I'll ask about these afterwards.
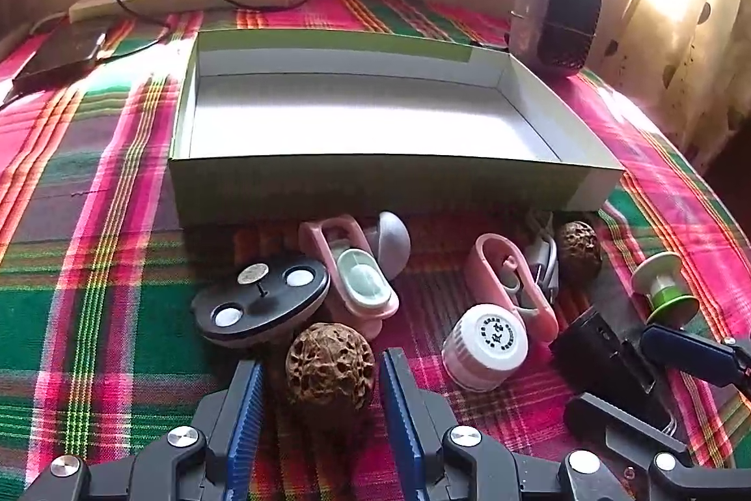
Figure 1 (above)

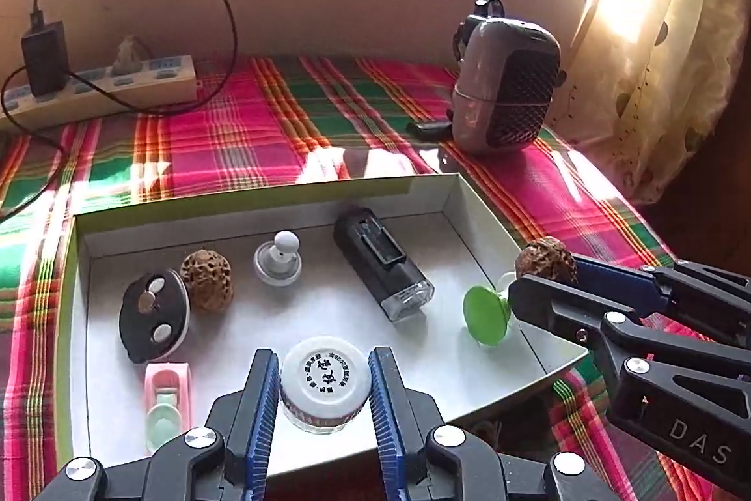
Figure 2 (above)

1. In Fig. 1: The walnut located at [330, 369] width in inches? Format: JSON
{"result_in": 1.0}
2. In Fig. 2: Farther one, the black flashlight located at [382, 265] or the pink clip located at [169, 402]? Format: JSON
{"result": "black flashlight"}
